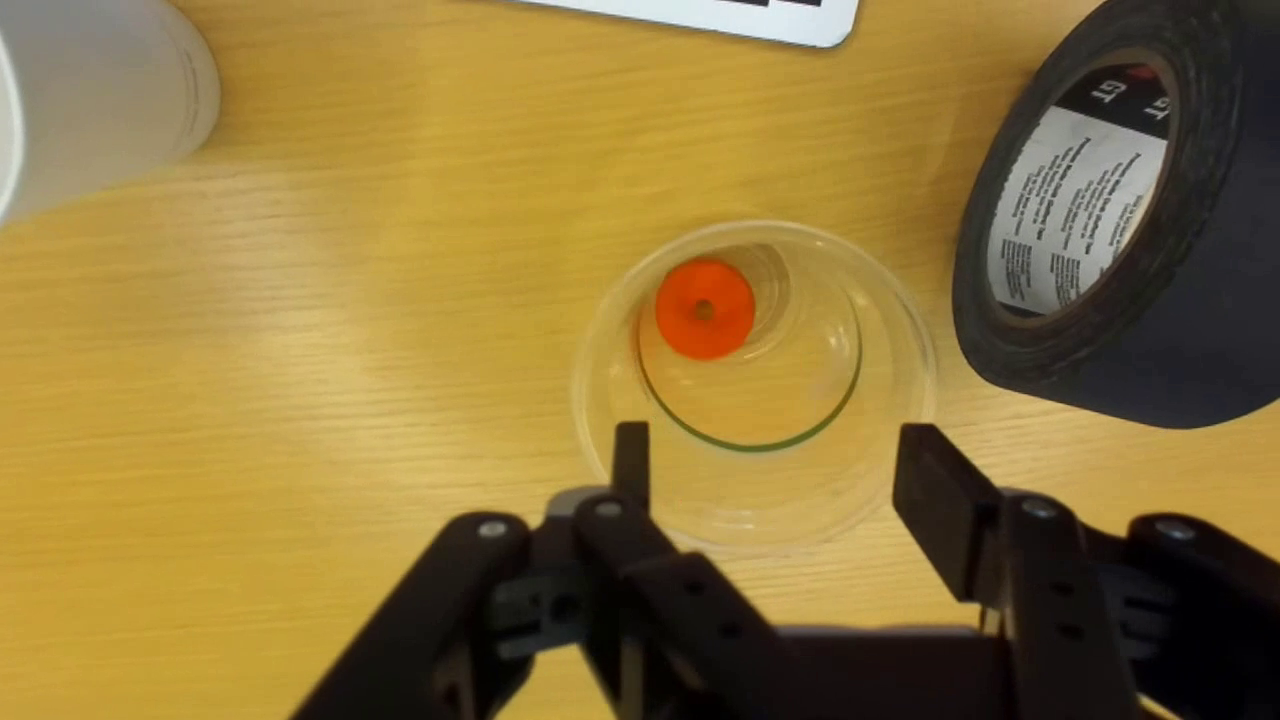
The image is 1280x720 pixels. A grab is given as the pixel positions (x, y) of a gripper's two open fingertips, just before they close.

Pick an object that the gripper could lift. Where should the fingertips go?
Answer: [[630, 314], [775, 285]]

